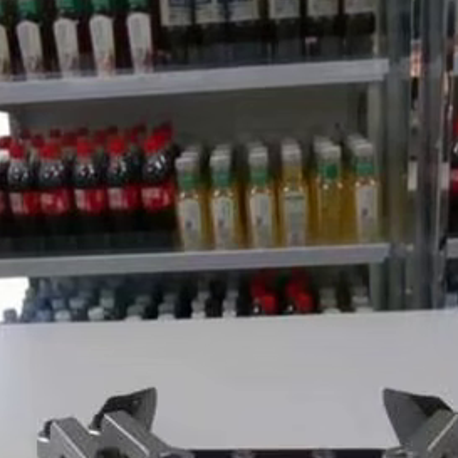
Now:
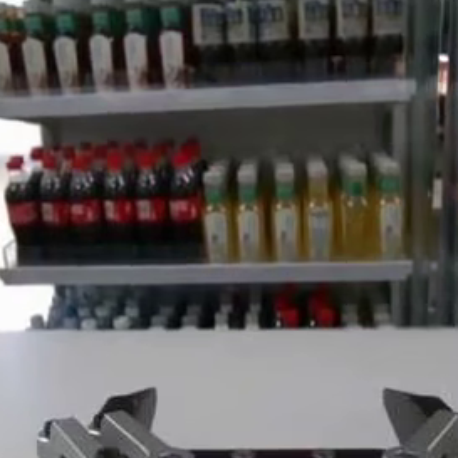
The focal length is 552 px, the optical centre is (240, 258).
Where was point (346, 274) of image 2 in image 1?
[323, 258]
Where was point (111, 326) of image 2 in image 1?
[86, 317]
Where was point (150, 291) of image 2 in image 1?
[125, 280]
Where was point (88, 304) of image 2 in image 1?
[62, 296]
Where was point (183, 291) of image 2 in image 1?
[159, 279]
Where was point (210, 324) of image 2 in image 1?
[187, 313]
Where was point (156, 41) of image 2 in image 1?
[123, 23]
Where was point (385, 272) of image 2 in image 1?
[362, 255]
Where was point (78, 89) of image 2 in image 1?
[43, 75]
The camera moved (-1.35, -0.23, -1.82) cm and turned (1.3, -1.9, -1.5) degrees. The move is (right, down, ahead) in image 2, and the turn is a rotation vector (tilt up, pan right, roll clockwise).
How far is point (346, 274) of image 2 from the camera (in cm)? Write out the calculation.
Match in image 1: (323, 258)
Lens distortion: small
Without the rotation = (323, 258) rotated by (-1.3, 1.9, 1.5) degrees = (342, 273)
Disparity in x = 342 − 346 = -4 px, too small to triangulate
Depth ≈ 113.6 cm
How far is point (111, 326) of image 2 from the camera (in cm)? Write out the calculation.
Match in image 1: (86, 317)
Lens distortion: small
Without the rotation = (86, 317) rotated by (-1.3, 1.9, 1.5) degrees = (104, 325)
Disparity in x = 104 − 111 = -7 px, too small to triangulate
Depth ≈ 126.1 cm
